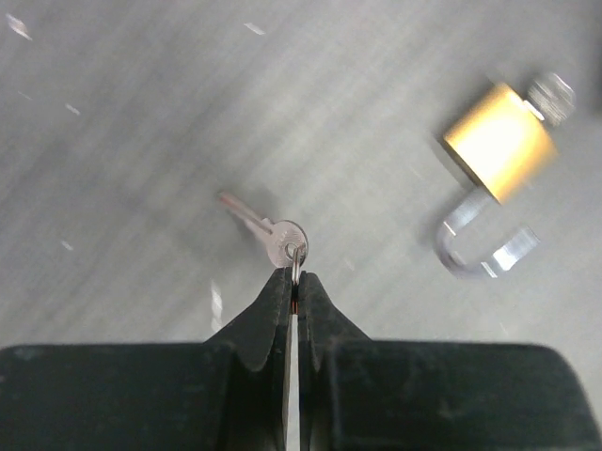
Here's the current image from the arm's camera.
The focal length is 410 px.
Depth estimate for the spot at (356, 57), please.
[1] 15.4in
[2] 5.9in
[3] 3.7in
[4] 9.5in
2
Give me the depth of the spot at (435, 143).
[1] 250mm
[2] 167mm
2
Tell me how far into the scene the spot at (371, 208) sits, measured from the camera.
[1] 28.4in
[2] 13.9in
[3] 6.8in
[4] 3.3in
3
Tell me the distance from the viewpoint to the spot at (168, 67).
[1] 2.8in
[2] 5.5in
2
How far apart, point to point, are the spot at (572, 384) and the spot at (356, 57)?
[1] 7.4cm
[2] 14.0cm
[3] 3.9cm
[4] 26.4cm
2
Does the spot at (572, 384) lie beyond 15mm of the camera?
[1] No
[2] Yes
2
